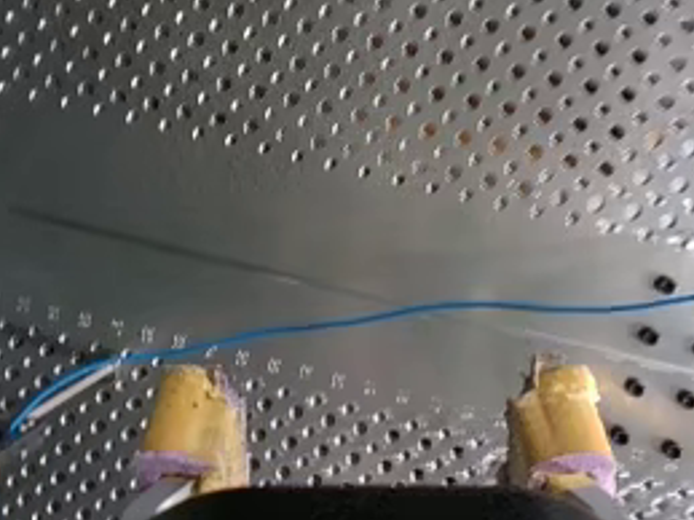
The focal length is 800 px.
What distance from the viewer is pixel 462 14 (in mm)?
441

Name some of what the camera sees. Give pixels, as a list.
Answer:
- blue cable (400, 312)

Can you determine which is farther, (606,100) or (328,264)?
(328,264)

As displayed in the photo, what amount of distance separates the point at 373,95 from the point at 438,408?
18.6 centimetres

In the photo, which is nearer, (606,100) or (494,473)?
(606,100)

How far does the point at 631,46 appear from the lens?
0.430 meters

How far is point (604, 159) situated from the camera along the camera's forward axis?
1.446ft

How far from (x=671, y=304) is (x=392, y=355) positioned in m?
0.158

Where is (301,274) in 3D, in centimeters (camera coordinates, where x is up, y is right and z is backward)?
(-0.9, -2.7, -47.5)

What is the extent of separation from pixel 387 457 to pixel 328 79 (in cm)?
22.5

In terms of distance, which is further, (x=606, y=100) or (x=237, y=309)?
(x=237, y=309)

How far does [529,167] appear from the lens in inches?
17.61

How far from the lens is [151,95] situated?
0.472 meters

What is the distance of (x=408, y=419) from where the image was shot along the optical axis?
0.478 m

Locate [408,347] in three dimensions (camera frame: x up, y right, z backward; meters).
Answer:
(-0.051, 0.036, -0.472)

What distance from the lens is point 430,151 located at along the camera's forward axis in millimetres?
454

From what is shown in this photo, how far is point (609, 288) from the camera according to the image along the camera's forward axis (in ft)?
1.478

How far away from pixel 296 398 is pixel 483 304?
5.00 inches
